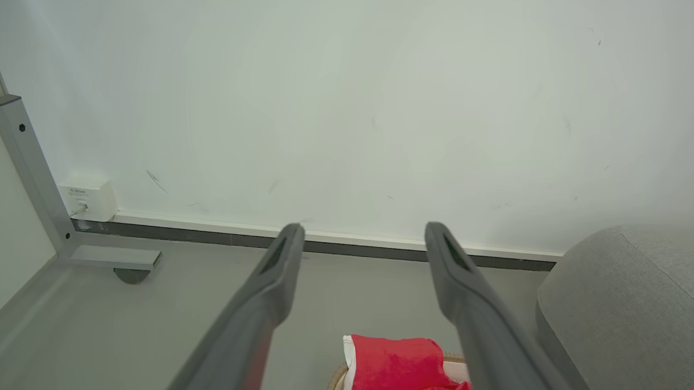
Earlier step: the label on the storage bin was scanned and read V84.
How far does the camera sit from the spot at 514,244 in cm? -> Roughly 83.3 centimeters.
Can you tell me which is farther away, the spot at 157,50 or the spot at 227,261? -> The spot at 227,261.
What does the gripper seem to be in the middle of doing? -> It seems to be hovering open above a container with something inside, perhaps about to pick an item up or having just let one go.
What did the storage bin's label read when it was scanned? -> It read V84.
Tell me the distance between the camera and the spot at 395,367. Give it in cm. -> Roughly 43.0 centimeters.
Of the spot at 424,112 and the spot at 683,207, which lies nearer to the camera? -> The spot at 424,112.
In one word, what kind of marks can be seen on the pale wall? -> Scuffs
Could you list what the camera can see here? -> There is a pale wall with a baseboard, a white box with a cable, a metal frame with a caster, a grey upholstered piece, a grey floor, two gripper fingers and a red item in a round-rimmed container.
